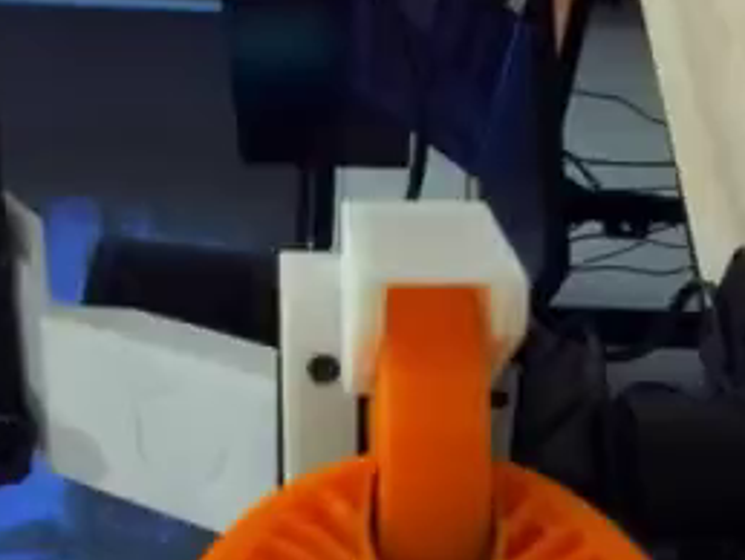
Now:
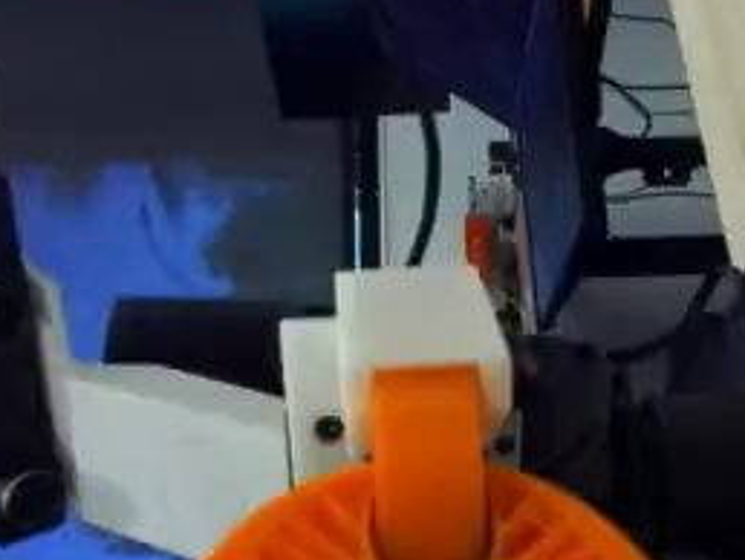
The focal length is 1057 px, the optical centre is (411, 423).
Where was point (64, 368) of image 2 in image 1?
[41, 304]
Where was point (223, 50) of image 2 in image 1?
[190, 93]
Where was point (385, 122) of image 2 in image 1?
[343, 175]
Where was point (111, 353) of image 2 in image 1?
[91, 296]
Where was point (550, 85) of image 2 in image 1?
[519, 126]
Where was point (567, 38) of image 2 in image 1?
[541, 82]
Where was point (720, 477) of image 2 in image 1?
[693, 476]
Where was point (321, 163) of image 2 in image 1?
[277, 209]
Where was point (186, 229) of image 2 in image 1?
hidden
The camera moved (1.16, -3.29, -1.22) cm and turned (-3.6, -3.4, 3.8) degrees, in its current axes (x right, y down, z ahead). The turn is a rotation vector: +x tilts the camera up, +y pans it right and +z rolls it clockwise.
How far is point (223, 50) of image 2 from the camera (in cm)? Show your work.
Same point in image 1: (190, 93)
Lens distortion: small
Without the rotation = (190, 93) rotated by (3.6, 3.4, -3.8) degrees = (227, 36)
Disparity in y = 36 - 50 = -14 px
Pixels from centre = 36 - 423 = -387 px
Depth = (focal length * move down - pixels from centre * move ahead) / disparity = (1057 * (-3.29) - (-387) * (-1.22)) / (-14) = (-3477.53 - 472.14) / (-14) = -3949.67 / (-14) = 282.1 cm
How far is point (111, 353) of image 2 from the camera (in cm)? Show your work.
Same point in image 1: (91, 296)
Lens distortion: small
Without the rotation = (91, 296) rotated by (3.6, 3.4, -3.8) degrees = (146, 250)
Disparity in y = 250 - 353 = -103 px
Pixels from centre = 250 - 423 = -173 px
Depth = (focal length * move down - pixels from centre * move ahead) / disparity = (1057 * (-3.29) - (-173) * (-1.22)) / (-103) = (-3477.53 - 211.06) / (-103) = -3688.59 / (-103) = 35.8 cm
